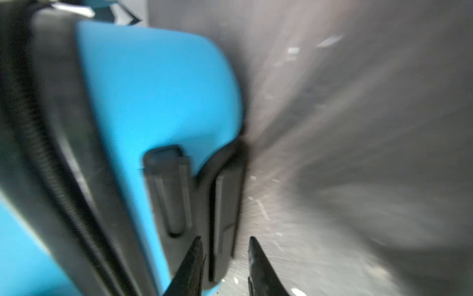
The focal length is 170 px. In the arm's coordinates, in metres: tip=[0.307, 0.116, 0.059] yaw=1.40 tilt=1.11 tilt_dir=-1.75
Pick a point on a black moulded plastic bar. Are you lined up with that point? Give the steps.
Black moulded plastic bar: pixel (225, 217)
Where the gripper would land if lowered vertically: (283, 214)
Offset right in the image ≈ -0.030 m
Offset up in the image ≈ -0.018 m
Image right, in the arm's axes = (cos(yaw), sin(yaw)) = (cos(1.40), sin(1.40)) = (0.170, 0.985)
Image up, in the arm's axes = (-sin(yaw), cos(yaw)) = (-0.985, 0.170)
Move = offset right × image right + offset up × image up = -0.030 × (0.170, 0.985) + (-0.018) × (-0.985, 0.170) = (0.013, -0.033) m
New position = tip + move = (0.307, 0.116) + (0.013, -0.033) = (0.320, 0.083) m
Length of the move = √(0.013² + (-0.033)²) = 0.035 m
Lined up (within 0.02 m)? 0.035 ≥ 0.02, so no
